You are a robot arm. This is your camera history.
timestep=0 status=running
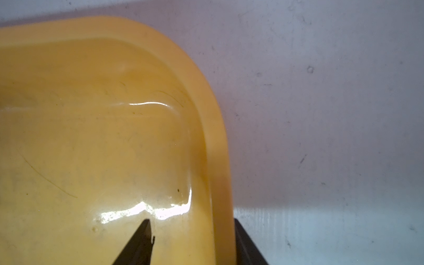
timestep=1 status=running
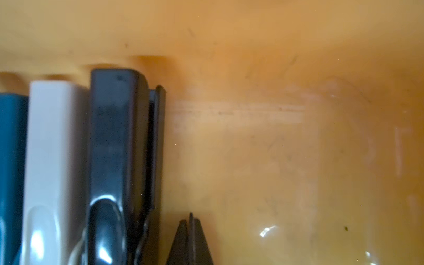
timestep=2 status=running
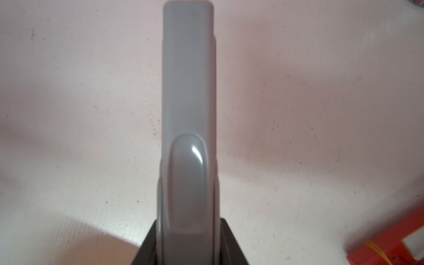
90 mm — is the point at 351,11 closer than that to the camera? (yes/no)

no

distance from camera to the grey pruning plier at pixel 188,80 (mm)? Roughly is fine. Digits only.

76

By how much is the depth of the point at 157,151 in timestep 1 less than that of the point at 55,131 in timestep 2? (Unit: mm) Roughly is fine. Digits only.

107

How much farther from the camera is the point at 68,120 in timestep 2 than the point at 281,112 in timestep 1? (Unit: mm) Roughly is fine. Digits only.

91

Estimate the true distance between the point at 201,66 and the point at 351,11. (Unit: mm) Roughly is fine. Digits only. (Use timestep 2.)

218

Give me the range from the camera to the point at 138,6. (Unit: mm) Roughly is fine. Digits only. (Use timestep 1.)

54

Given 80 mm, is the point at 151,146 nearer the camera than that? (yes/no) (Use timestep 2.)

no

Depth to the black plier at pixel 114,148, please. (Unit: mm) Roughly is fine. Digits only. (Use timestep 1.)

64

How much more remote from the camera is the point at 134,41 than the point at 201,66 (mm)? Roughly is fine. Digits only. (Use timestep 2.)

126

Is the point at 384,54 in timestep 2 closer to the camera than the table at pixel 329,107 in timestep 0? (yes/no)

no

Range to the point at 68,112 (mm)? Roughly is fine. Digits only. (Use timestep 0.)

126

